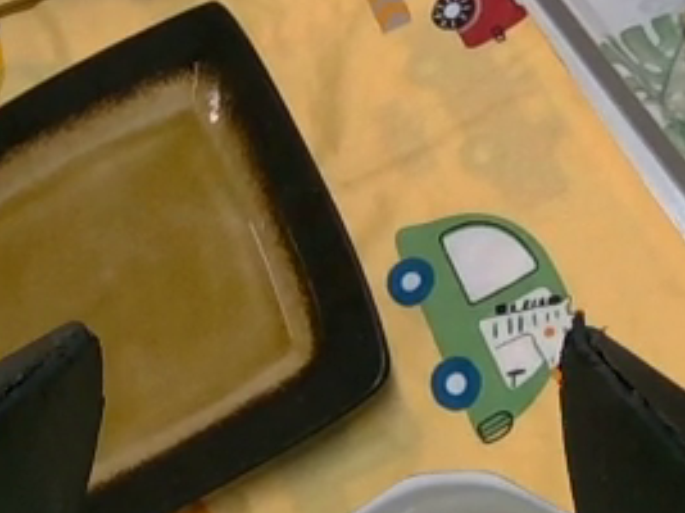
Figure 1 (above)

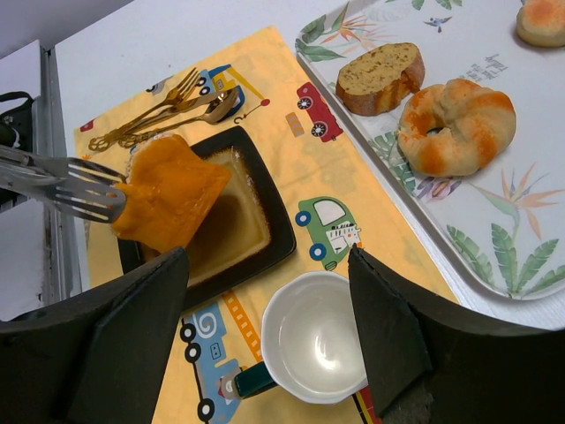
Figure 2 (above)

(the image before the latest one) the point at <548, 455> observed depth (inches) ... 13.3
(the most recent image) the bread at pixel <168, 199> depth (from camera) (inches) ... 12.1
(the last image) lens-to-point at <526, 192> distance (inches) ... 13.2
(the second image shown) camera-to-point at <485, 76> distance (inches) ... 15.7
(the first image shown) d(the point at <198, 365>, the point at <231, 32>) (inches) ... 5.5
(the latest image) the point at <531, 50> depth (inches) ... 15.5
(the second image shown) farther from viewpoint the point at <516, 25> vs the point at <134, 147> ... point at <134, 147>
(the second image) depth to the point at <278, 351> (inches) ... 9.3
